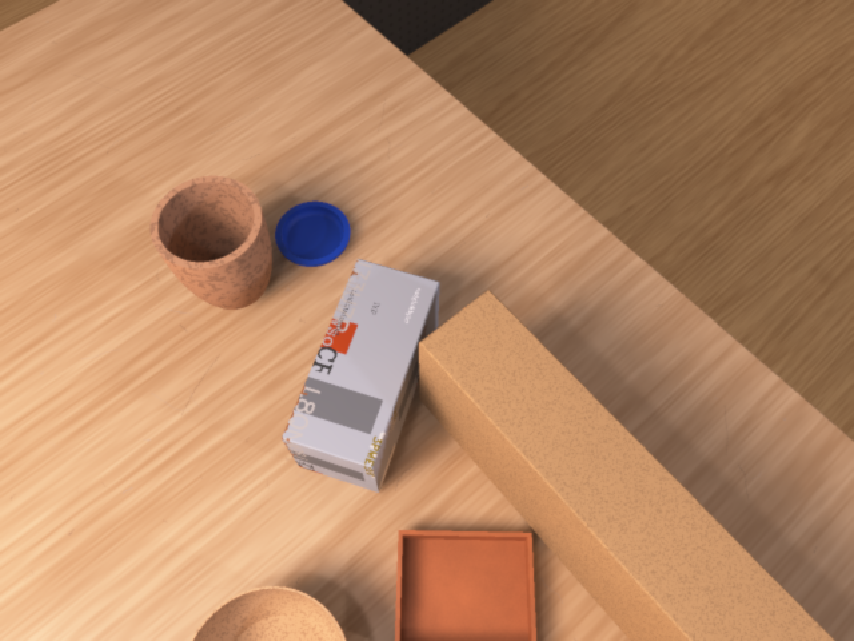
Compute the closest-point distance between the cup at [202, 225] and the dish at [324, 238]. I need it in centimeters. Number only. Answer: 0.9
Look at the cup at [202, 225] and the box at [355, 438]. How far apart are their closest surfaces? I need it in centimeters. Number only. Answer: 5.7
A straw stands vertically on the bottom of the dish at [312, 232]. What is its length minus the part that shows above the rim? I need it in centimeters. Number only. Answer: 0.7
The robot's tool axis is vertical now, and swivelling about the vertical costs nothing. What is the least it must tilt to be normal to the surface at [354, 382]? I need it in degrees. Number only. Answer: 0
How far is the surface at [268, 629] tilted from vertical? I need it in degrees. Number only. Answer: 90
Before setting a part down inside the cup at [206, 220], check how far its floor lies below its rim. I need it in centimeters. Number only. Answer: 6.9
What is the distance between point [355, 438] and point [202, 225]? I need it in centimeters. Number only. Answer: 18.5
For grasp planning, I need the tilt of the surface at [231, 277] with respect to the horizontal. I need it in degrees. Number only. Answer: 88
